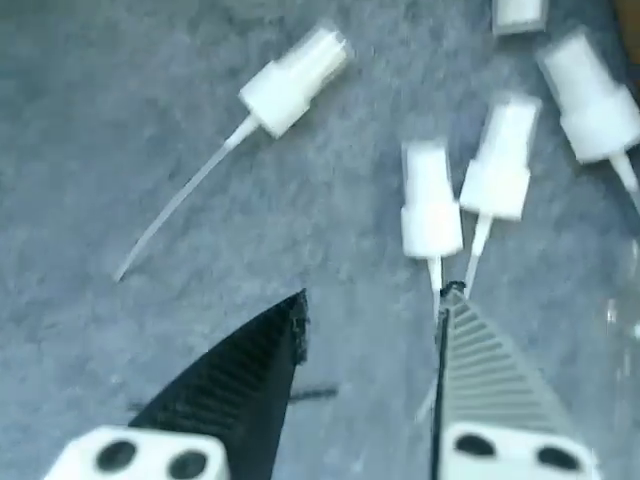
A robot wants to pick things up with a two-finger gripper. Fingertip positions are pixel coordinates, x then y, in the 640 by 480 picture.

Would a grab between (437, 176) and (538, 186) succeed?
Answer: Yes

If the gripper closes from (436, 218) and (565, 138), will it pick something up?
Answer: No

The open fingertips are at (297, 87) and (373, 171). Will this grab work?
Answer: No

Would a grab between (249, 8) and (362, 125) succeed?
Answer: Yes

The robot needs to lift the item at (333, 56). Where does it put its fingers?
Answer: [[258, 37], [338, 119]]

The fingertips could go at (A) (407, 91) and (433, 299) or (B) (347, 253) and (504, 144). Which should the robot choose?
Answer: A

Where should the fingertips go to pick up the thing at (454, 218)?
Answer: [[427, 271], [431, 126]]

